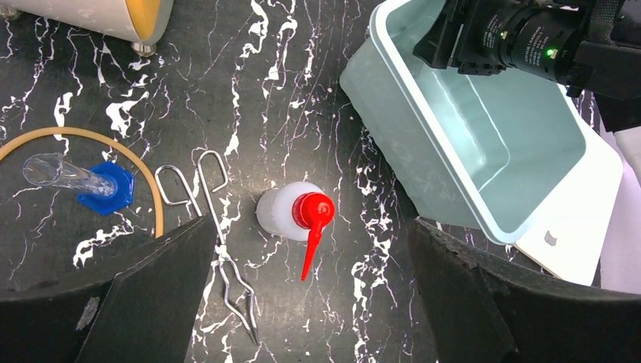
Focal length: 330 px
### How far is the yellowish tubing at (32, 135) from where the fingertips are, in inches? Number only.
13.4

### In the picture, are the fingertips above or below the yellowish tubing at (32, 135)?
Below.

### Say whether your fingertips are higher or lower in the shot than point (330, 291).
Higher.

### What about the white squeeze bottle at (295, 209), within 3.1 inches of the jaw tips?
No.

